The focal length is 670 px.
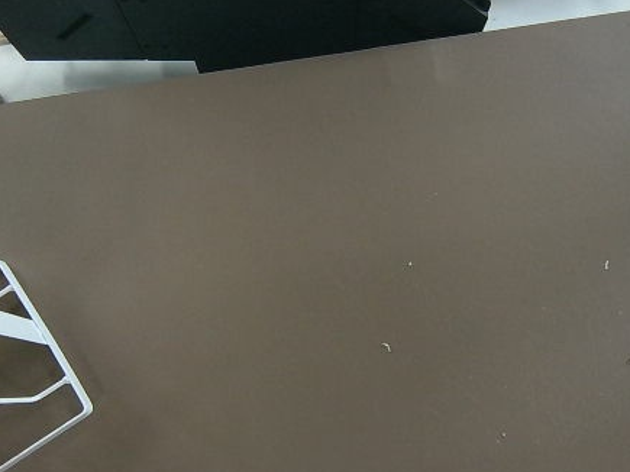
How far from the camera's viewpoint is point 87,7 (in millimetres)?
531

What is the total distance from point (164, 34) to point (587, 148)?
355mm

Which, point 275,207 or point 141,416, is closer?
point 141,416

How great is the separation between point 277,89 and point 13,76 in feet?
0.920

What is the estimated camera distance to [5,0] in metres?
0.523

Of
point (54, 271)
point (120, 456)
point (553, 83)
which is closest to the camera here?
point (120, 456)

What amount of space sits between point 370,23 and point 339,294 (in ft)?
0.736

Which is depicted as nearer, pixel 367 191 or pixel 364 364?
pixel 364 364

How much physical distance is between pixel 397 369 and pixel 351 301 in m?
0.059

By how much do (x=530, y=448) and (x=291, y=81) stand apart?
1.067ft

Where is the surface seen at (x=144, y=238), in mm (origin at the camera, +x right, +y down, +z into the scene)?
(-125, 2, 502)

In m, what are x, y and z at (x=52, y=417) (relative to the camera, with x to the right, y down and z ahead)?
(-0.180, 0.125, 0.471)

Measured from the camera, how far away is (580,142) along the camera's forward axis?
51.7cm

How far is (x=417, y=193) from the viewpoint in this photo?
1.668 feet

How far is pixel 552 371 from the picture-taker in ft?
1.560

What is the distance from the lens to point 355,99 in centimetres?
52.8

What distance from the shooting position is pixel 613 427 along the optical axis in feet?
1.528

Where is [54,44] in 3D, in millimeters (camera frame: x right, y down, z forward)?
(-222, -163, 585)

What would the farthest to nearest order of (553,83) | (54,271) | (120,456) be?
(553,83)
(54,271)
(120,456)

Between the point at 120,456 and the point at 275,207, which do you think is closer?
the point at 120,456

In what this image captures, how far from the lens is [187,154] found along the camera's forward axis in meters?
0.518

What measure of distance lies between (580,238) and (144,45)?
0.393 metres

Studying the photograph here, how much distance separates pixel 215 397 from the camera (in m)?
0.474
